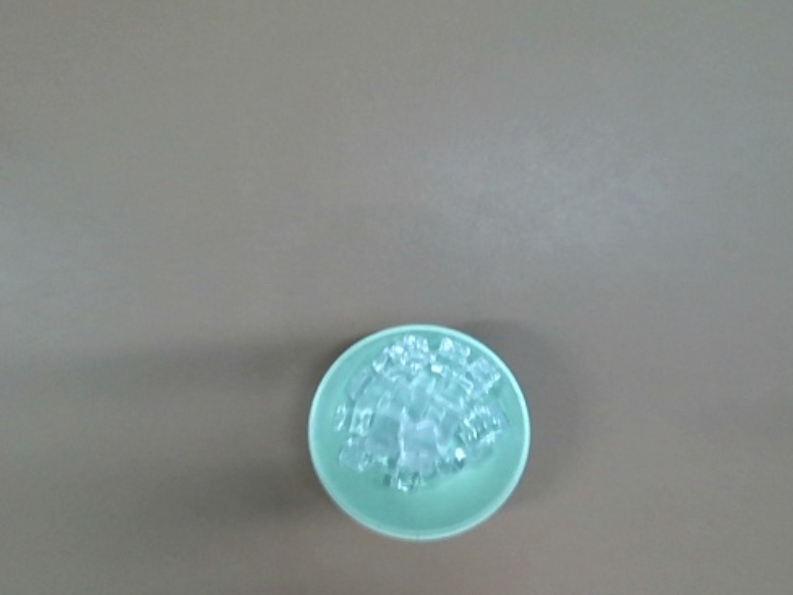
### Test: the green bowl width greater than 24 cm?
No

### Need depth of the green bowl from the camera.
40.6 cm

